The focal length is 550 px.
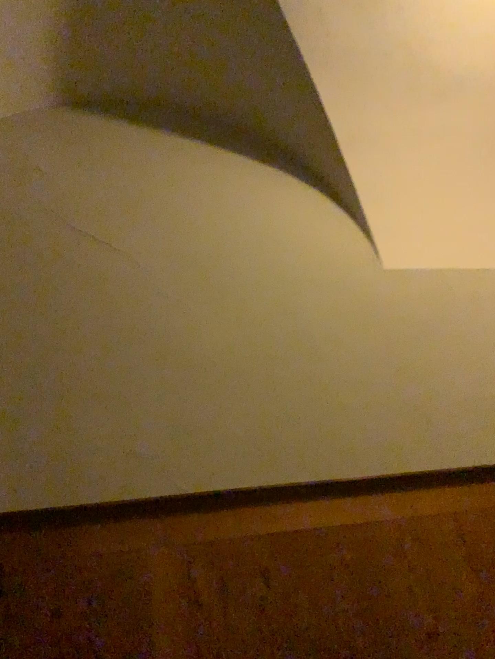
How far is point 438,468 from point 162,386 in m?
1.25

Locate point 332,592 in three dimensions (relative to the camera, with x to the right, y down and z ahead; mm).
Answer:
(318, 995, 2037)

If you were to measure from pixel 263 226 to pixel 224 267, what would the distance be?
0.37 m

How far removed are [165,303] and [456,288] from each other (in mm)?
1571

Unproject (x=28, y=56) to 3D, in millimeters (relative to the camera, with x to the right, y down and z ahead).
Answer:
(-1145, -1401, 2902)

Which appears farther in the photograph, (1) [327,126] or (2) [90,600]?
(1) [327,126]

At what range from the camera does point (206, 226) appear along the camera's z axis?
9.50 ft

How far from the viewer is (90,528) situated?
6.54ft

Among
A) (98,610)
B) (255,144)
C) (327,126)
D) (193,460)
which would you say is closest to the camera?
(98,610)

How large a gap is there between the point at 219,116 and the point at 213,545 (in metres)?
2.41

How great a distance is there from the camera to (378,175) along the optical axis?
3.13m

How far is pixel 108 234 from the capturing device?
275cm

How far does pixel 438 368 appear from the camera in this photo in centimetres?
269

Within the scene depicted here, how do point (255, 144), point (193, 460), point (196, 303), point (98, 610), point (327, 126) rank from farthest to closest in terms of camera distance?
1. point (255, 144)
2. point (327, 126)
3. point (196, 303)
4. point (193, 460)
5. point (98, 610)

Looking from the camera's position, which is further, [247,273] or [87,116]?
[87,116]

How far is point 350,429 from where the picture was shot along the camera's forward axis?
2428 millimetres

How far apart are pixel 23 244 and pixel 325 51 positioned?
1.84 metres

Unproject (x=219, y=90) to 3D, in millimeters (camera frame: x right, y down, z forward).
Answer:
(-157, -1347, 3193)

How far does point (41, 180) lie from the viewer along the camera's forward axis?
9.36 feet

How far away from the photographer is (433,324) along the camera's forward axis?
2.82 meters

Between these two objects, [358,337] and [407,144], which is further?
[407,144]

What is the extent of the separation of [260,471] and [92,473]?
0.67m

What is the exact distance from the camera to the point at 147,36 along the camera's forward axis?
3.01m
